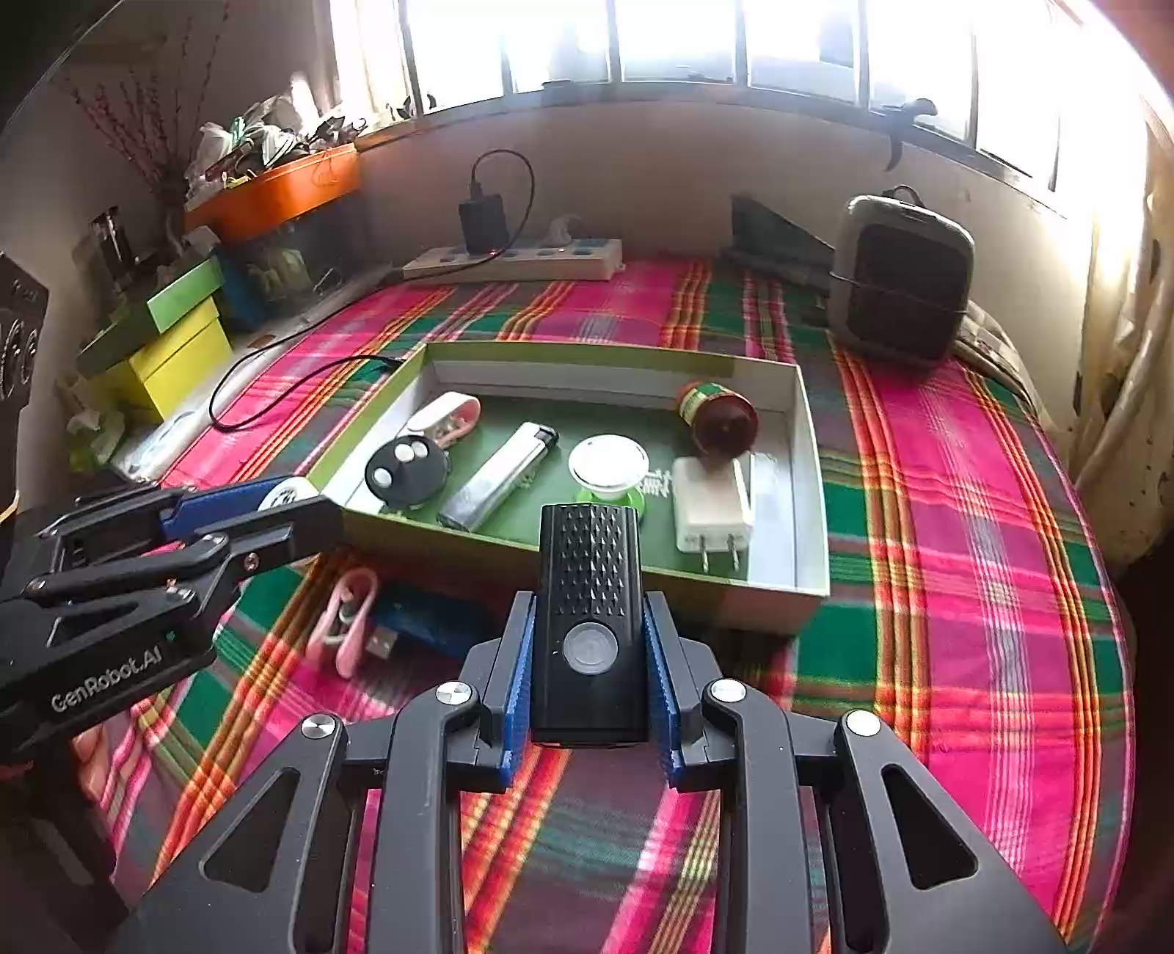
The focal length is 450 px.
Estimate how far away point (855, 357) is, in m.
0.304
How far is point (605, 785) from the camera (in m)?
0.133
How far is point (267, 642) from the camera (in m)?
0.175
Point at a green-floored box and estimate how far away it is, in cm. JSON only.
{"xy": [572, 389], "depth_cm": 27.6}
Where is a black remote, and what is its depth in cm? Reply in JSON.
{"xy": [588, 687], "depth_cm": 9.5}
